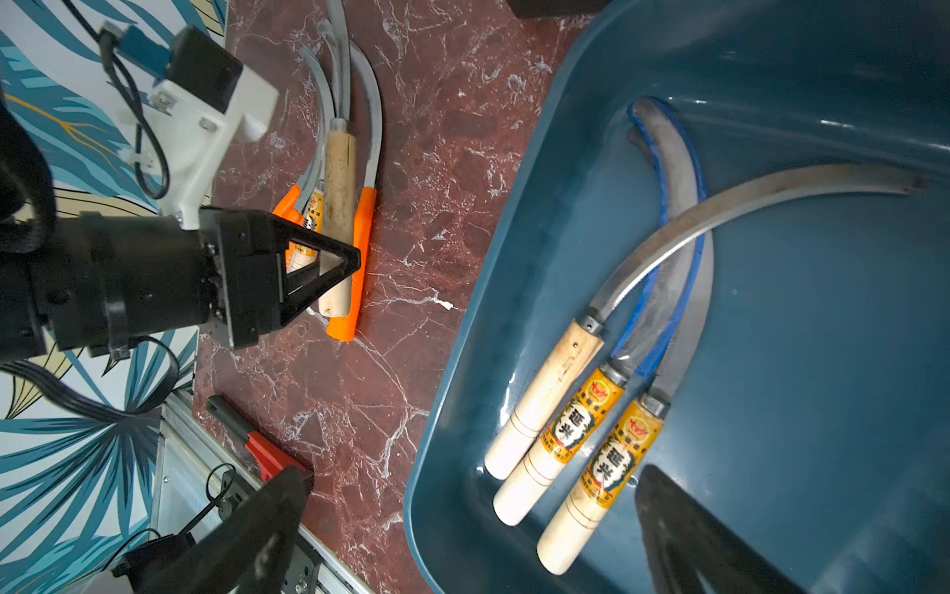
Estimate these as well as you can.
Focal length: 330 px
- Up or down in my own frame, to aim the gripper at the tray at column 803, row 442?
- You'd move down.
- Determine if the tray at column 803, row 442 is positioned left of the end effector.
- No.
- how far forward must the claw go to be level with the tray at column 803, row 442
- 7 cm ahead.
